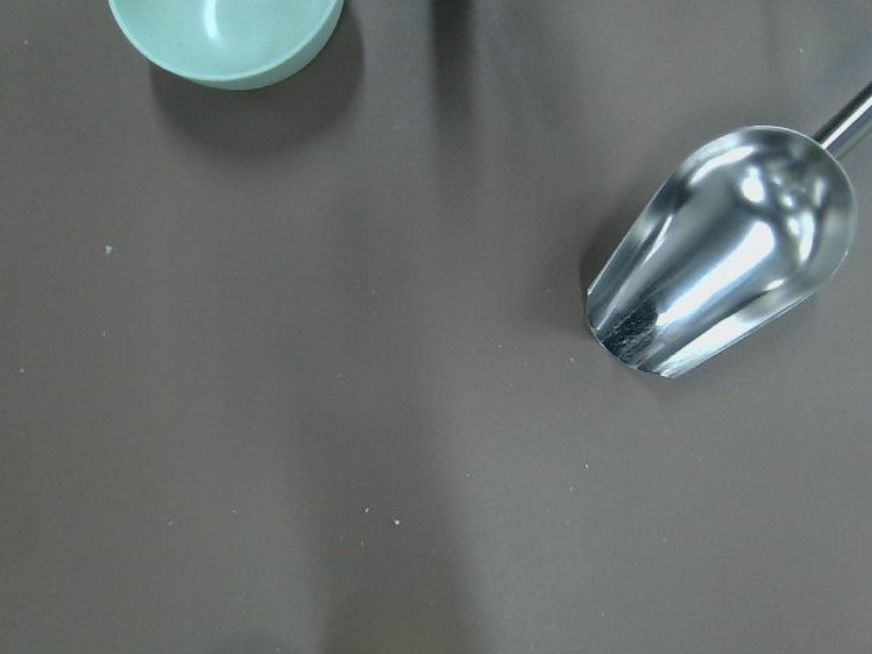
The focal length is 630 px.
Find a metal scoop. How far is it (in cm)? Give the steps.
Position in the image: (745, 230)
Opposite edges: (696, 152), (792, 307)
Apparent size = √((792 - 696)² + (307 - 152)²) = 182 px
Real size ≈ 10.0 cm
Distance = focal length × real size / apparent size = 630 × 10.0 / 182 = 34.6 cm
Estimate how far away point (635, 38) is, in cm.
38.1
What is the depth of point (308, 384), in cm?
38.9
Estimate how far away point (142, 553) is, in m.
0.394
